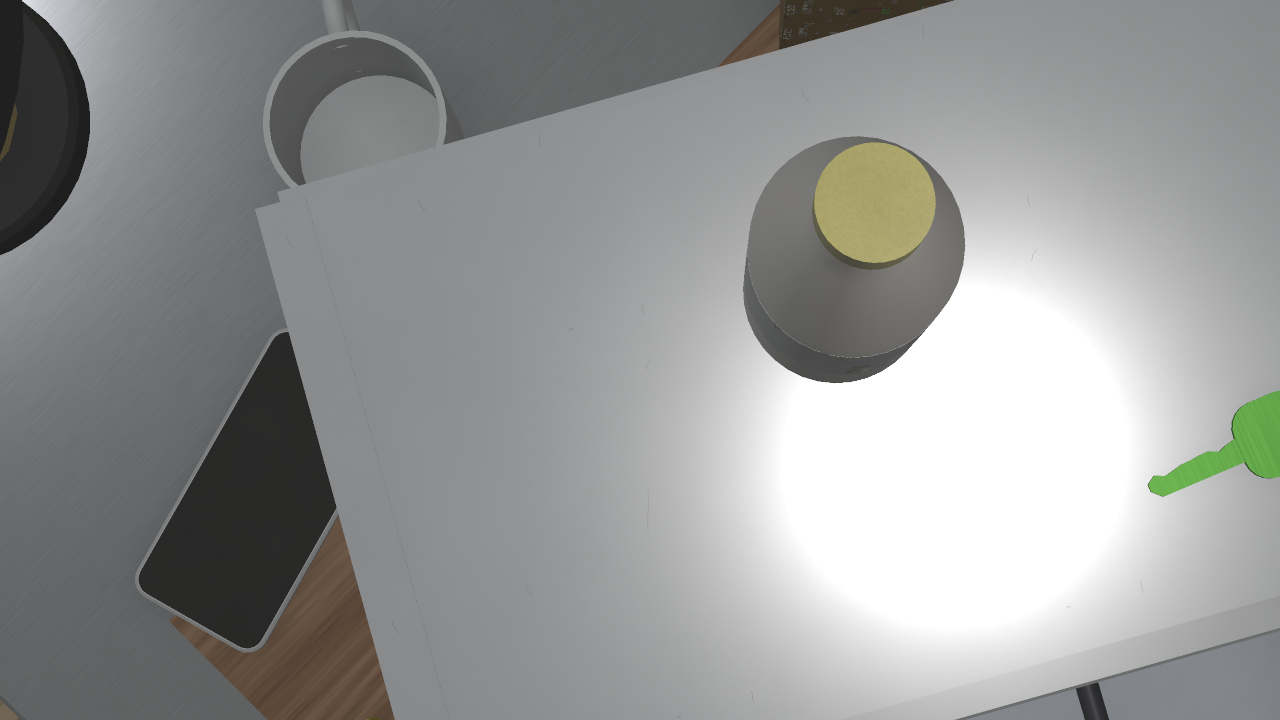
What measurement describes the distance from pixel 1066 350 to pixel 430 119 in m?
0.550

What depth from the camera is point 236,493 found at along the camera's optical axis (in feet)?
4.778

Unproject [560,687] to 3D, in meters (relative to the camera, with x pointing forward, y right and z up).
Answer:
(0.984, -0.025, -0.105)

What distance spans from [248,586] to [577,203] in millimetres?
511

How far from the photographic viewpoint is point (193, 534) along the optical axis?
145.5 centimetres

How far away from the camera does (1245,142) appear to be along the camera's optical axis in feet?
3.254

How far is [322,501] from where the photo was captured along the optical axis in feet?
4.774

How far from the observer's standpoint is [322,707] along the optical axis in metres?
1.456

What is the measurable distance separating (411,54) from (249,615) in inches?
11.09

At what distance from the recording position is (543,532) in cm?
98.8

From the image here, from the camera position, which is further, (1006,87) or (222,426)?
(222,426)

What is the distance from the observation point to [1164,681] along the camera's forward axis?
3.947 ft

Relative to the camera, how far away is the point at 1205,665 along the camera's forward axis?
47.37 inches

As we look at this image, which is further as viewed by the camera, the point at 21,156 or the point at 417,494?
the point at 21,156

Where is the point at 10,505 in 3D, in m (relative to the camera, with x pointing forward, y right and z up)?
(1.467, -0.300, -0.069)

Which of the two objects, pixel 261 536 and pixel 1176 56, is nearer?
pixel 1176 56

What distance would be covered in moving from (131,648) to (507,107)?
1.028ft
